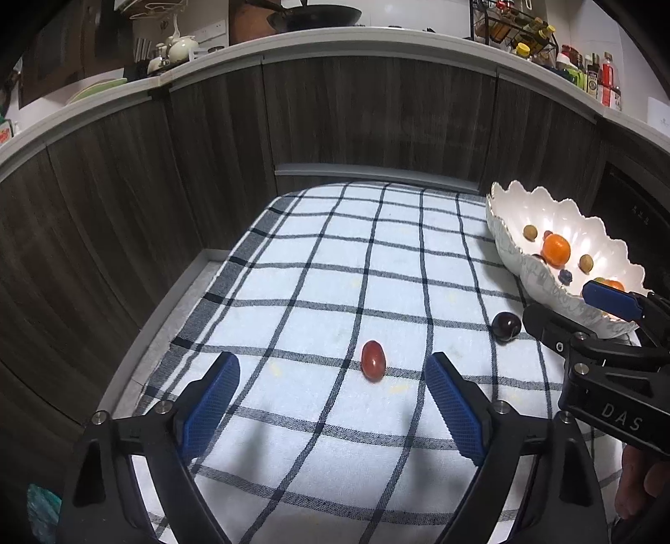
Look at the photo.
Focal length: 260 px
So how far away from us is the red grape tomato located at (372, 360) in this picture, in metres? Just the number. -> 0.176
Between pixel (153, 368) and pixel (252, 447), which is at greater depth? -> pixel (153, 368)
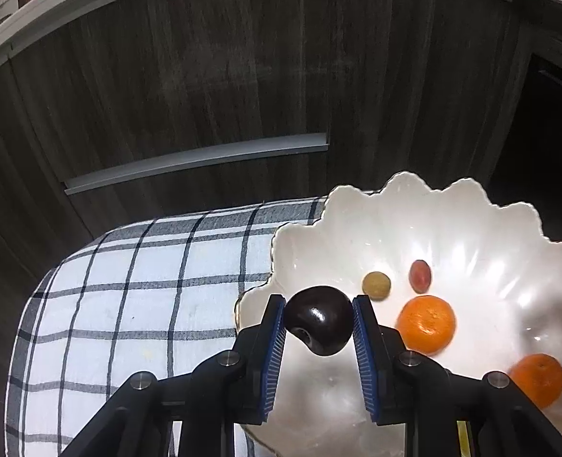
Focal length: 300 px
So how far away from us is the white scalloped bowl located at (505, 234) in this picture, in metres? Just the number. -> 0.210
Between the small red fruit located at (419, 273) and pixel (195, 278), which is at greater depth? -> pixel (195, 278)
